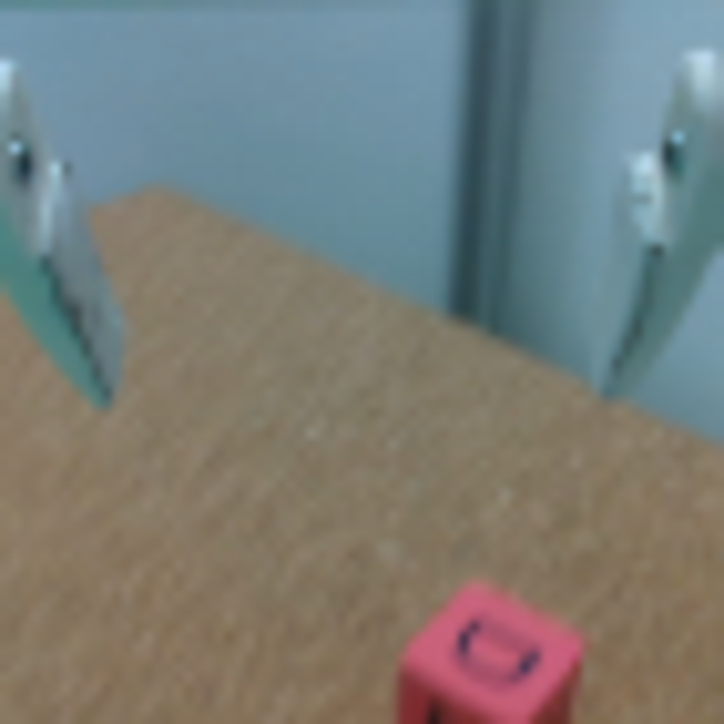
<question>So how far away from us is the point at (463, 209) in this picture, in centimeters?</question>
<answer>69.3</answer>
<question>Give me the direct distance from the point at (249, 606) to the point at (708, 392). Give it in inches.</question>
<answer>13.9</answer>
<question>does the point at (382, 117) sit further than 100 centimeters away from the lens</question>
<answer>no</answer>
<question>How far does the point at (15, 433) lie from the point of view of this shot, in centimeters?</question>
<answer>38.9</answer>
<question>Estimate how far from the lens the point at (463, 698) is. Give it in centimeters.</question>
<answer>26.2</answer>
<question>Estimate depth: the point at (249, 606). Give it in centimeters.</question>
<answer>32.2</answer>
